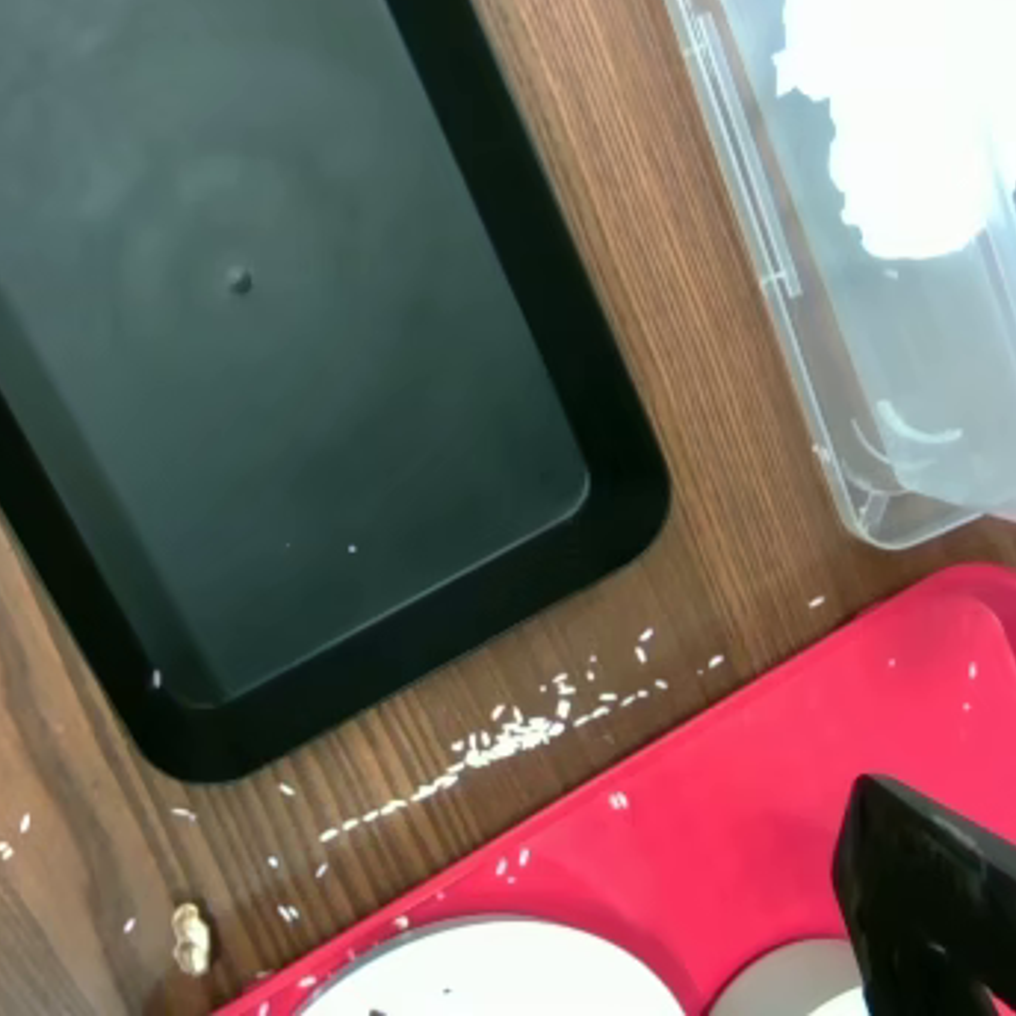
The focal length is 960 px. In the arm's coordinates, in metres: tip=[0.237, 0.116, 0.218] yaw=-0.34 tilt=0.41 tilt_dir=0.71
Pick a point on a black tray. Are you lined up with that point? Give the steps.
Black tray: pixel (172, 160)
Spot straight below the gripper: (230, 515)
Gap right in the image ≈ -0.018 m
Gap up in the image ≈ 0.114 m
Image right, in the arm's axes = (cos(yaw), sin(yaw)) = (cos(-0.34), sin(-0.34)) = (0.943, -0.333)
Image up, in the arm's axes = (-sin(yaw), cos(yaw)) = (0.333, 0.943)
Move = gap right * image right + gap up * image up = -0.018 * (0.943, -0.333) + 0.114 * (0.333, 0.943) = (0.021, 0.113) m
Target = tip + move = (0.237, 0.116) + (0.021, 0.113) = (0.258, 0.229) m
Distance to move = sqrt(0.021^2 + 0.113^2) = 0.115 m
Lined up (within 0.02 m)? 0.115 >= 0.02, so no
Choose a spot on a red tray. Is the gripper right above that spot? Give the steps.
Red tray: pixel (931, 701)
Spot straight below the gripper: (230, 515)
Gap right in the image ≈ 0.283 m
Gap up in the image ≈ -0.082 m
Image right, in the arm's axes = (cos(yaw), sin(yaw)) = (cos(-0.34), sin(-0.34)) = (0.943, -0.333)
Image up, in the arm's axes = (-sin(yaw), cos(yaw)) = (0.333, 0.943)
Move = gap right * image right + gap up * image up = 0.283 * (0.943, -0.333) + (-0.082) * (0.333, 0.943) = (0.240, -0.172) m
Target = tip + move = (0.237, 0.116) + (0.240, -0.172) = (0.477, -0.056) m
Distance to move = sqrt(0.240^2 + (-0.172)^2) = 0.295 m
Lined up (within 0.02 m)? 0.295 >= 0.02, so no
